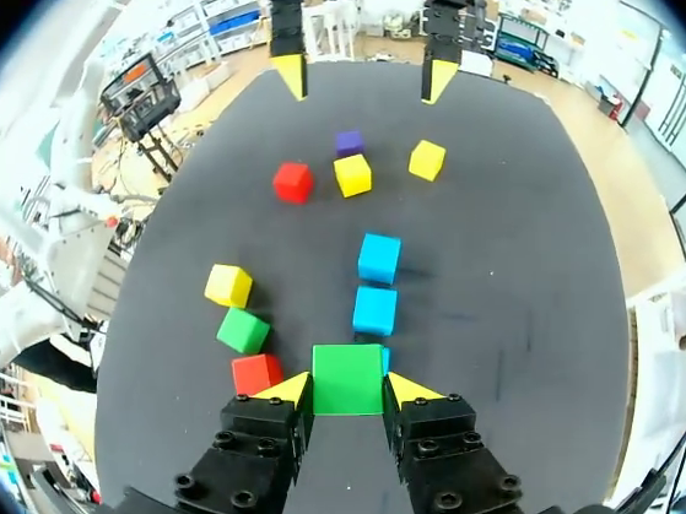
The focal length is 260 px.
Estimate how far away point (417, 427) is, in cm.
6.3
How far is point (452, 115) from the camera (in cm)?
32.4
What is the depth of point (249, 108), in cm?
37.0
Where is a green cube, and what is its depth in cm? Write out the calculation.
Location: (346, 371)
Opposite edges: (313, 380), (382, 380)
Size in pixels = 382 - 313 = 69 px
Actual size ≈ 2.9 cm
Distance = focal length * actual size / size in pixels = 260 * 2.9 / 69 = 10.9 cm
